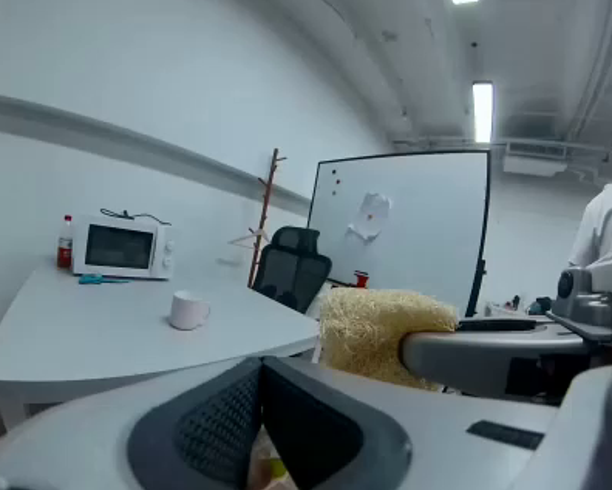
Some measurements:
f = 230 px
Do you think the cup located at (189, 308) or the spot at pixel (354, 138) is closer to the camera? The cup located at (189, 308)
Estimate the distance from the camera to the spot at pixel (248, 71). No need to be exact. Roughly 1.4m
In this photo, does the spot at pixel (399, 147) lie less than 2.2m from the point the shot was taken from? No
